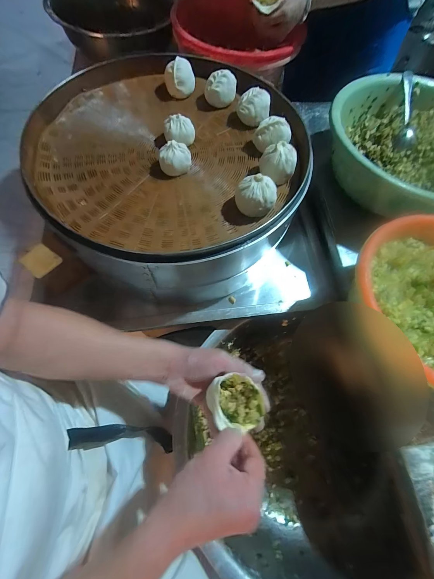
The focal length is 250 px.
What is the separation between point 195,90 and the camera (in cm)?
53.6

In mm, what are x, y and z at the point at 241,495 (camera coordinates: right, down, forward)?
(24, 195, 236)

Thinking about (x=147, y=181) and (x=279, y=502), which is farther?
(x=279, y=502)

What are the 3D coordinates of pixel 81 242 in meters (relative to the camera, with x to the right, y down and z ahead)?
(-0.197, -0.068, 0.363)

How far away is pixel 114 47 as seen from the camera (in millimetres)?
626

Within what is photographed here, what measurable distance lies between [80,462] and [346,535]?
1.690 feet

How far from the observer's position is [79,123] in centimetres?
49.4

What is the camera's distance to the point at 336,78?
0.71 metres

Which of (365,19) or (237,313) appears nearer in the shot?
(237,313)

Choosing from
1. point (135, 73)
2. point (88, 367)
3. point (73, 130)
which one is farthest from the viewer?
point (135, 73)

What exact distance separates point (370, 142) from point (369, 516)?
776mm

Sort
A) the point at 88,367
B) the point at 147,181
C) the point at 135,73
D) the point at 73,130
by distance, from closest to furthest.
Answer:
the point at 88,367 < the point at 147,181 < the point at 73,130 < the point at 135,73

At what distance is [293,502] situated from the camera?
51.6cm

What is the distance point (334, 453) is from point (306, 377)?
6.26 inches

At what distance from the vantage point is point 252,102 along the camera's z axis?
47.5cm

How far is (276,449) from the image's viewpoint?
0.55m

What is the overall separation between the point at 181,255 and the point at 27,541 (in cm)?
33.1

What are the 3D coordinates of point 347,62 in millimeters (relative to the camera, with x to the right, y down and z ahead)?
(350, -606, 667)

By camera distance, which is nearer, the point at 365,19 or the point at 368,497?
the point at 368,497

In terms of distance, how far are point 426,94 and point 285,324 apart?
1.935 feet

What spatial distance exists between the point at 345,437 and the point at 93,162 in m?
0.75

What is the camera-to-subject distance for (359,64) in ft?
2.21

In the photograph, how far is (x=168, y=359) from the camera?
1.124 feet
